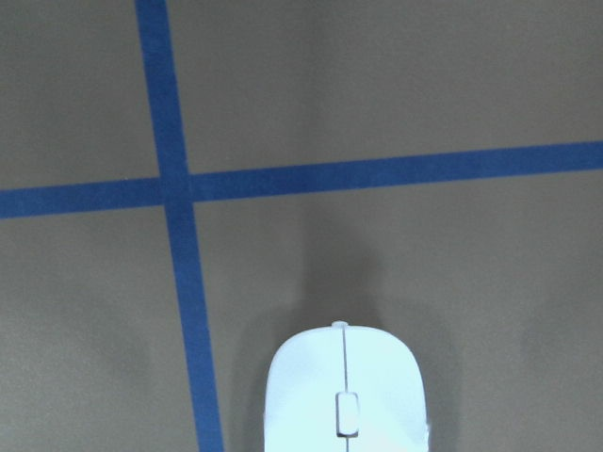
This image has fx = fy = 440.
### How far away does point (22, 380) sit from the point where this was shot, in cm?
approximately 17 cm

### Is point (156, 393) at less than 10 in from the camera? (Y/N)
Y

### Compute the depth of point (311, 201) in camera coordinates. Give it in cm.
approximately 16 cm

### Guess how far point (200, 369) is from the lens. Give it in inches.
approximately 7 in

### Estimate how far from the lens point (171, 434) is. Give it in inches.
approximately 7 in

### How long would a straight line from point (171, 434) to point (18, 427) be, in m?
approximately 0.06 m

